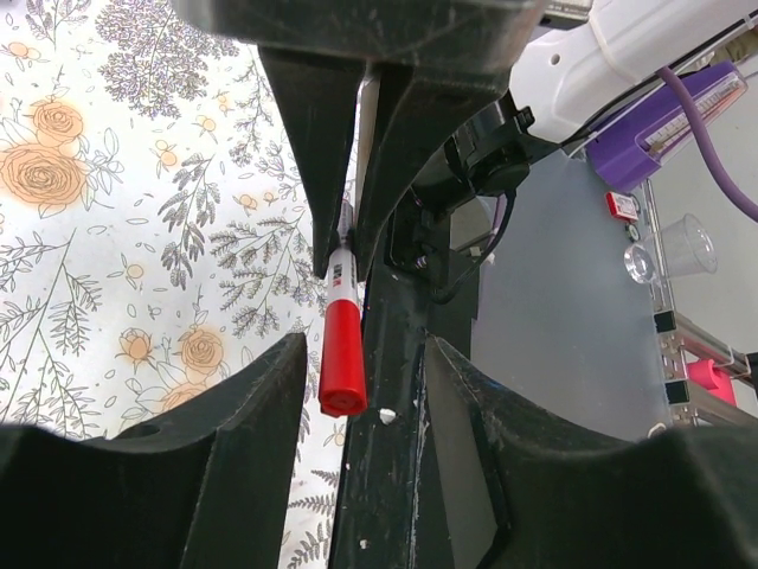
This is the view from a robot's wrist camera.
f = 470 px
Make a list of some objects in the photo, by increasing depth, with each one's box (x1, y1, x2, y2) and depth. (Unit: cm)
clear plastic cup: [624, 213, 718, 283]; 62.9 cm
purple box: [586, 62, 747, 193]; 69.1 cm
pink plastic object: [687, 359, 735, 405]; 70.0 cm
small red box: [606, 192, 638, 222]; 73.6 cm

